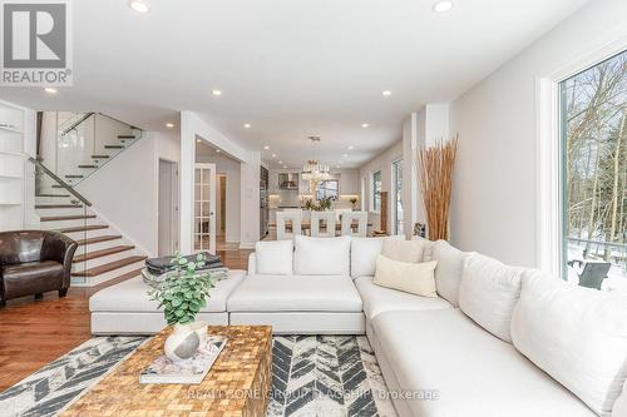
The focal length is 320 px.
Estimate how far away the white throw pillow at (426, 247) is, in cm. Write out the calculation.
Endpoints: (420, 236), (420, 261)
Actual size ≈ 24.1 cm
Apparent size = 261 - 236 = 25 px
Depth = focal length · actual size / apparent size = 320 · 24.1 / 25 = 308.5 cm
